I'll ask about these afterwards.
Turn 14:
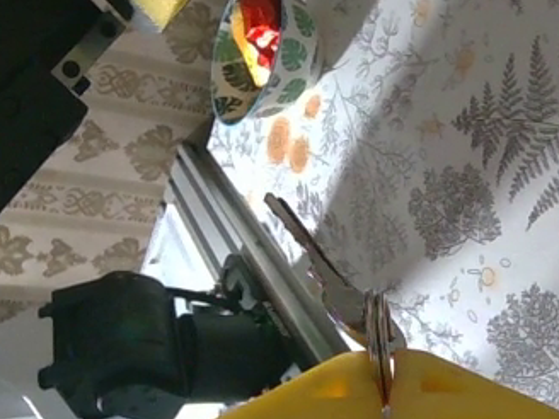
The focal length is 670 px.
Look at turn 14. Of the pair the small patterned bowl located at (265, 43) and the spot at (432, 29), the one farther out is the small patterned bowl located at (265, 43).
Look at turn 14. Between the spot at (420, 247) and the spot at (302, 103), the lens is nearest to the spot at (420, 247).
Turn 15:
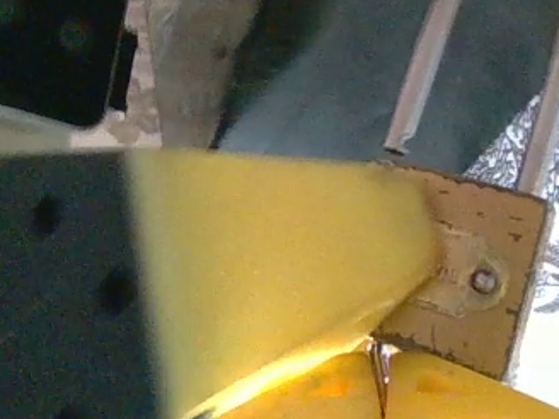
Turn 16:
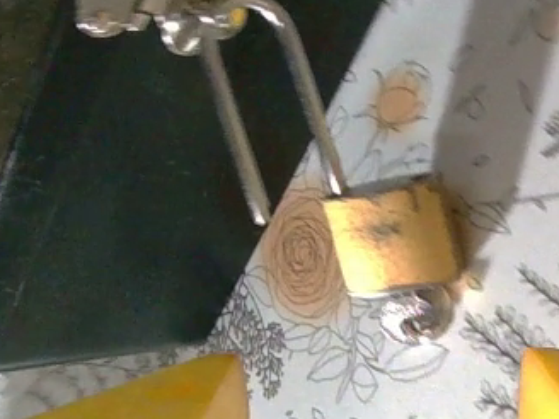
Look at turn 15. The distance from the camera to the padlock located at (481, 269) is 91 millimeters.
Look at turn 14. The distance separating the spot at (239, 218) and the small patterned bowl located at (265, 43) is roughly 189 millimeters.
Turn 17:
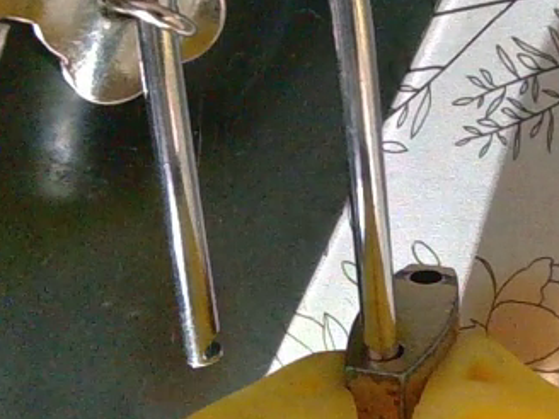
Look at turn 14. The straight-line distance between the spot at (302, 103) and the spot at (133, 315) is 201 millimeters.
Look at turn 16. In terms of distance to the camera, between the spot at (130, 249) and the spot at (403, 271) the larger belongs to the spot at (130, 249).
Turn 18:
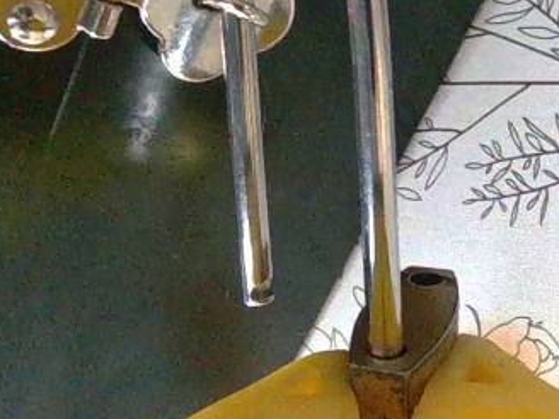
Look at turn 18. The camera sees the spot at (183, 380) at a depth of 132 millimeters.
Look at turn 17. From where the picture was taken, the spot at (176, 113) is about 80 millimeters away.
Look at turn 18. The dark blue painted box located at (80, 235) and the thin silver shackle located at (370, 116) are 49 millimeters apart.
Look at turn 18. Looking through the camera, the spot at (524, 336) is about 113 millimeters away.
